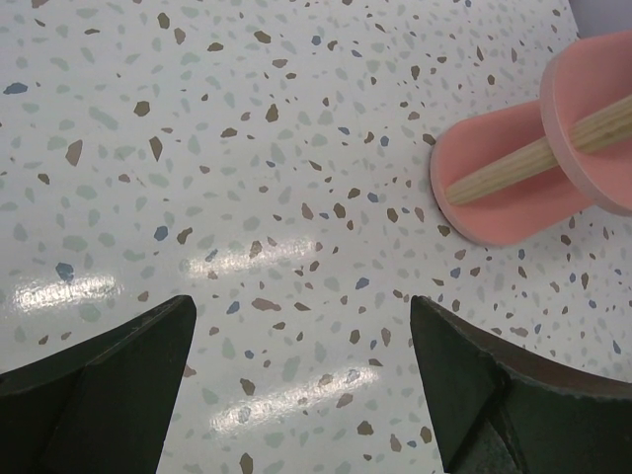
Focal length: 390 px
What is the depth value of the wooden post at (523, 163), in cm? About 37.5 cm.
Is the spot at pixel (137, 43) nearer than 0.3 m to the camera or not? Nope.
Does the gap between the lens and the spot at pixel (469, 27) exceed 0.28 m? Yep.
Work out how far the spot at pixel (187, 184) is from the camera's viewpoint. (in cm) About 40.1 cm.
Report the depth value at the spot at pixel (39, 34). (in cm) About 38.0 cm.
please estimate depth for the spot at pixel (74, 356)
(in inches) About 3.4 in.
